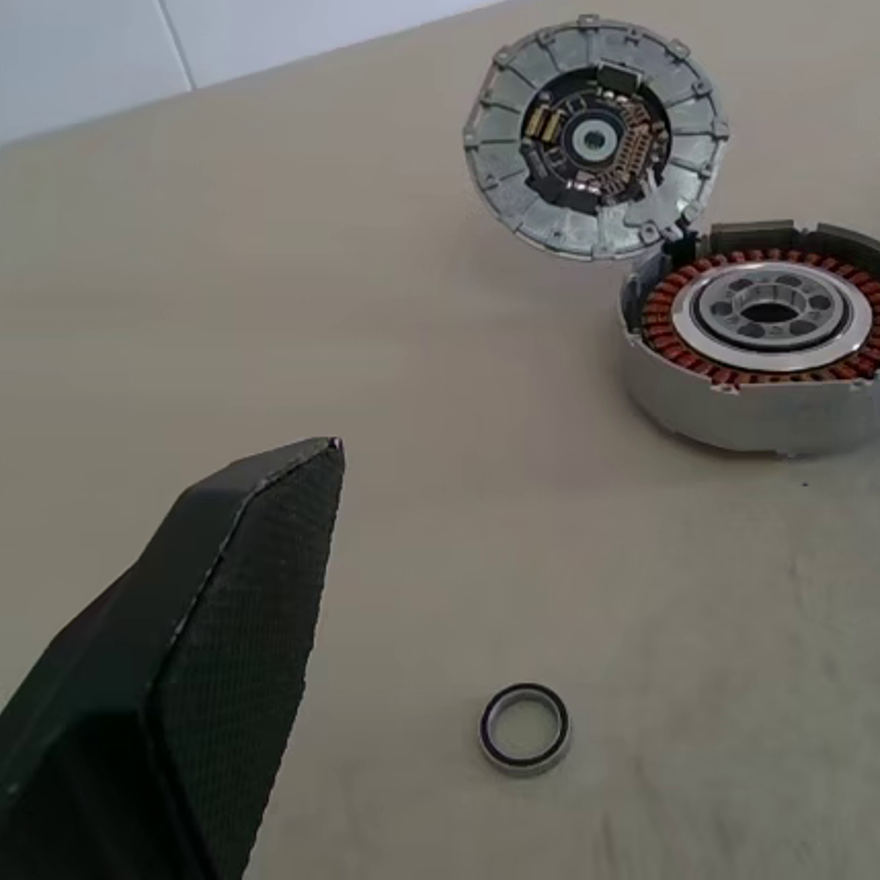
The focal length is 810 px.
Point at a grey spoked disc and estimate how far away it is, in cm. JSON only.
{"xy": [595, 136], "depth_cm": 27.6}
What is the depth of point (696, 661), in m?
0.184
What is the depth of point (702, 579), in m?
0.200
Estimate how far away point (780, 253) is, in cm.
27.4
